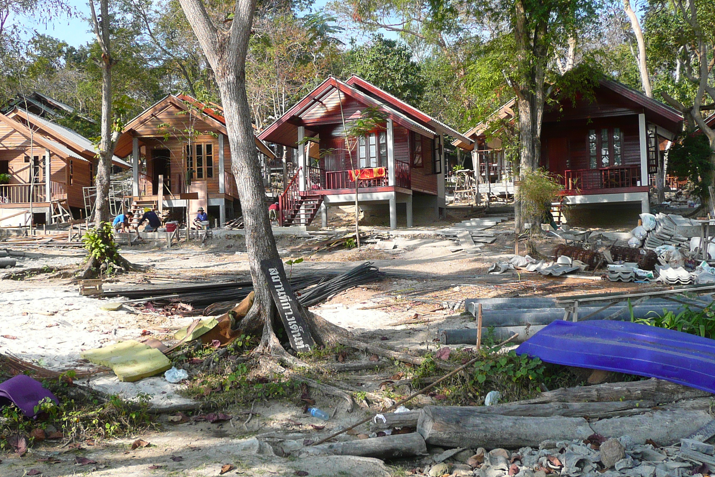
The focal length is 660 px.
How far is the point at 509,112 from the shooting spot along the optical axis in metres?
21.1

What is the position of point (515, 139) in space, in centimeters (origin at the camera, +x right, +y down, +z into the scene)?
(463, -293, 1945)

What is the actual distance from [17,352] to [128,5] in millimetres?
28914

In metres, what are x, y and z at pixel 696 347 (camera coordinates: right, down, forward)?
(3.10, 0.99, 6.13)

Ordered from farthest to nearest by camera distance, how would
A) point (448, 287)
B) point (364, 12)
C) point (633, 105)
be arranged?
point (364, 12) > point (633, 105) > point (448, 287)

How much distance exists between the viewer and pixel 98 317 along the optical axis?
9.45 meters

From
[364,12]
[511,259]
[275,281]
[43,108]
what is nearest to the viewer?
[275,281]

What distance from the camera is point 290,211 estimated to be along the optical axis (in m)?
24.1

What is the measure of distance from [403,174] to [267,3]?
14.5 meters

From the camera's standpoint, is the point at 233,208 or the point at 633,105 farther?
the point at 233,208

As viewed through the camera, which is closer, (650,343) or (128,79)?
(650,343)

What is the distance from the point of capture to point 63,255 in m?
18.4

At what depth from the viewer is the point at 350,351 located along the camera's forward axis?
24.7 ft

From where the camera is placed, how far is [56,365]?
721cm

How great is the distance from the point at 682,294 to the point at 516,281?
4.59 meters

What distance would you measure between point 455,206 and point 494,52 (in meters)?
14.5

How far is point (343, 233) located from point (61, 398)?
15.3m

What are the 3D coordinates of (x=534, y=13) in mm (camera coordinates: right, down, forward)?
(4387, -5613, 16393)

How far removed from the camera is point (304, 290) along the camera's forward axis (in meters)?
11.2

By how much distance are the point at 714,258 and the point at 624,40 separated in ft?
87.9

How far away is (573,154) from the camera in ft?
79.3

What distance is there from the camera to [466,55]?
746 inches

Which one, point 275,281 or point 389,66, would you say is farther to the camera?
point 389,66
